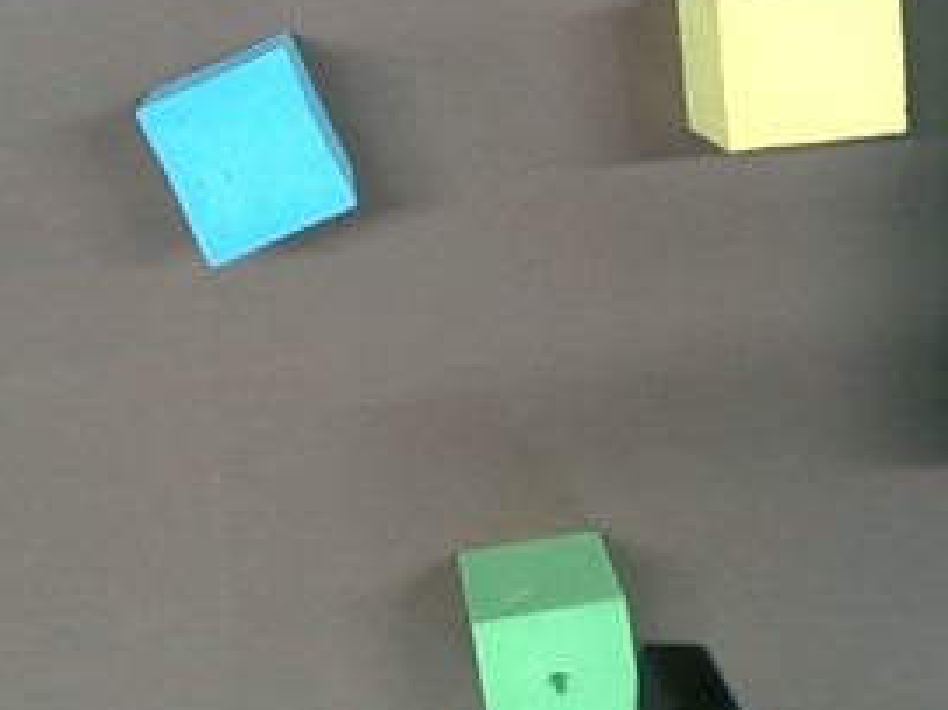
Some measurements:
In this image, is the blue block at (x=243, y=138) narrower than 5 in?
Yes
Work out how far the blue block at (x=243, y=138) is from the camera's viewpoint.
About 18.8 in
